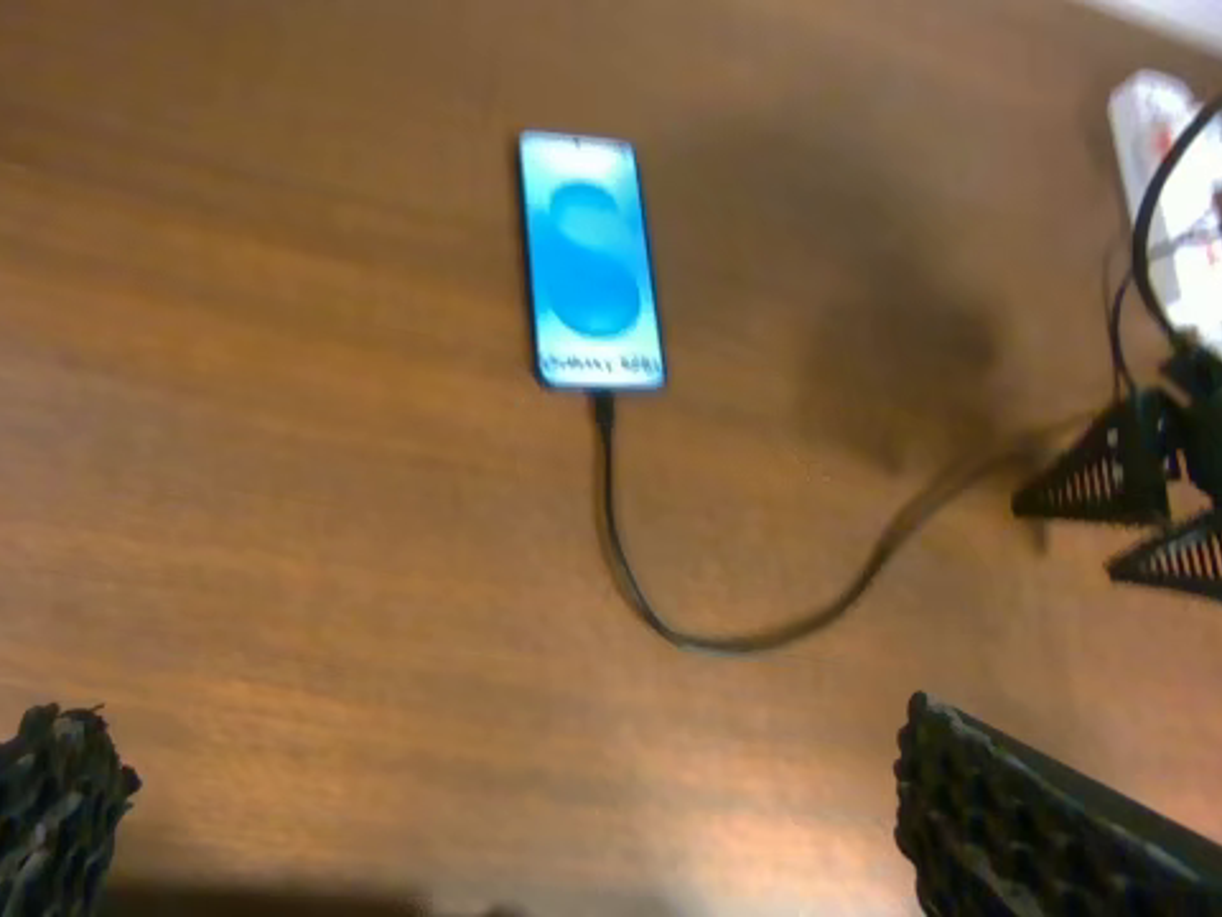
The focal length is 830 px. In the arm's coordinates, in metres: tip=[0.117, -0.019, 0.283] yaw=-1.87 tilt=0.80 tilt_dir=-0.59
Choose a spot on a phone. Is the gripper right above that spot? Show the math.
Phone: pixel (596, 327)
Going straight down, the gripper lands at: (327, 724)
Offset right in the picture ≈ 0.129 m
Offset up in the picture ≈ 0.212 m
Picture right, in the arm's axes = (cos(yaw), sin(yaw)) = (cos(-1.87), sin(-1.87)) = (-0.295, -0.956)
Picture up, in the arm's axes = (-sin(yaw), cos(yaw)) = (0.956, -0.295)
Move = offset right · picture right + offset up · picture up = 0.129 · (-0.295, -0.956) + 0.212 · (0.956, -0.295) = (0.165, -0.186) m
Goal = tip + move = (0.117, -0.019) + (0.165, -0.186) = (0.282, -0.205) m
Length of the move = √(0.165² + (-0.186)²) = 0.249 m
Lined up (within 0.02 m)? 0.249 ≥ 0.02, so no
